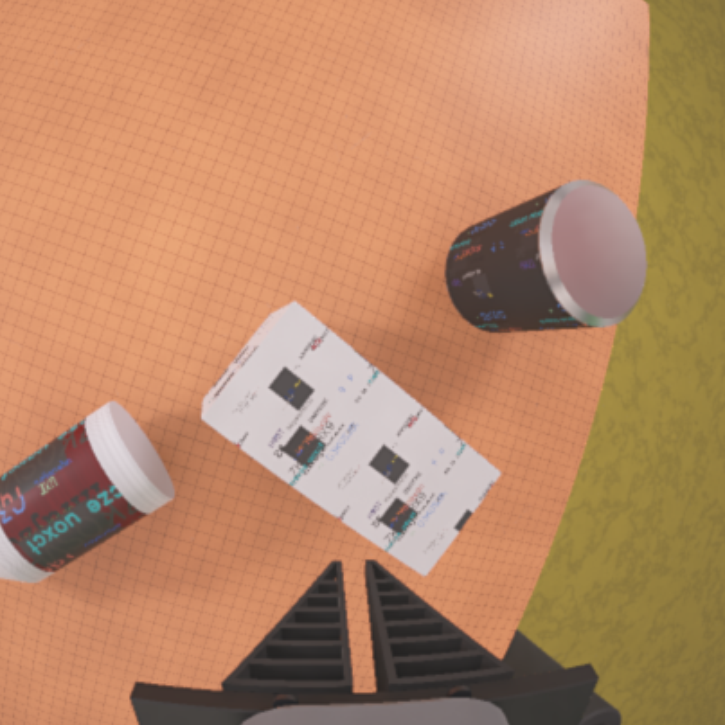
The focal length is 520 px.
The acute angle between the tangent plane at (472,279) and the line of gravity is 0 deg.
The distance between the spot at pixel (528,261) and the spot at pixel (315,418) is 123 millimeters.
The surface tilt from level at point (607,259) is 0 deg.
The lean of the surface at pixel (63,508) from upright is 89 deg.
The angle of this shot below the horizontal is 73 deg.
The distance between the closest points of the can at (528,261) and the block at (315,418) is 75 millimeters.
